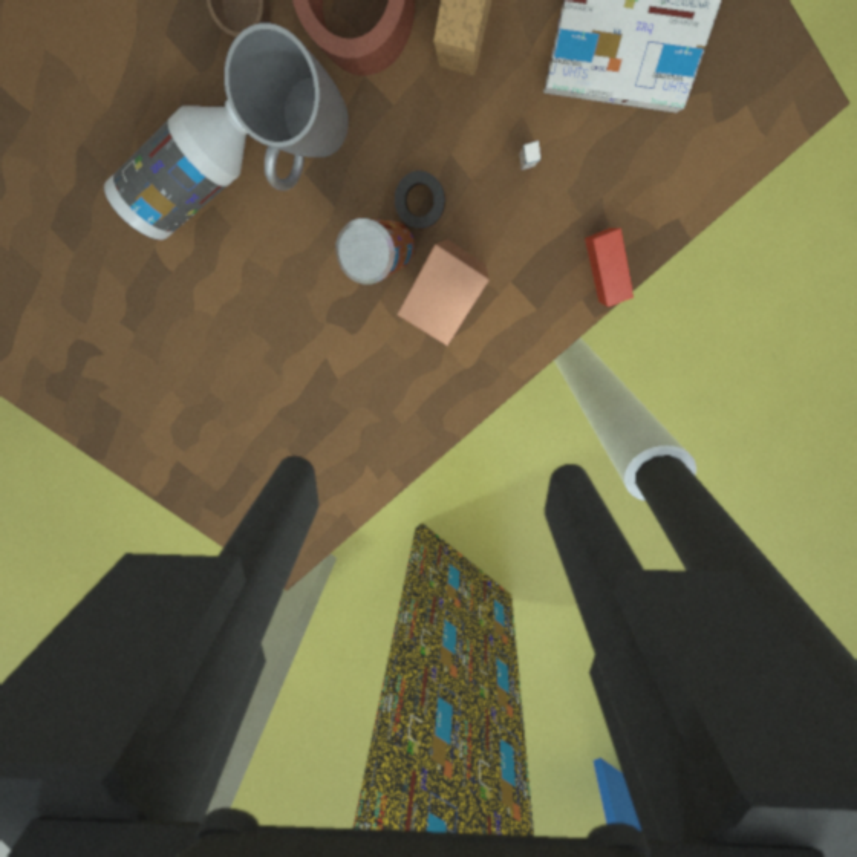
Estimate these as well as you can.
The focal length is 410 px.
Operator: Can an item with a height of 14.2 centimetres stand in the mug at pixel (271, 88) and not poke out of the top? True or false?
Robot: false
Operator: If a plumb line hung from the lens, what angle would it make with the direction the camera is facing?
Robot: around 27°
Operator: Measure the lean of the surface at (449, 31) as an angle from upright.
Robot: around 90°
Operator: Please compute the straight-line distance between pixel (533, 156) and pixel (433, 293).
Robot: around 17.1 centimetres
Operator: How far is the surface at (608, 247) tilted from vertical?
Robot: around 90°
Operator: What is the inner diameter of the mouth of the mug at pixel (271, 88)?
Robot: around 7.3 centimetres
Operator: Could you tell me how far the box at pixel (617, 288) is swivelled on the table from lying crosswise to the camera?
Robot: around 68°
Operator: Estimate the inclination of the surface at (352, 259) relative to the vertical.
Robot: around 90°
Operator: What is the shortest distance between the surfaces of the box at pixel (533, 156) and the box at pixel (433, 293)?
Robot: around 9.6 centimetres
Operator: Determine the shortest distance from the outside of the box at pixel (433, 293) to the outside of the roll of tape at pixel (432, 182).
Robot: around 2.2 centimetres
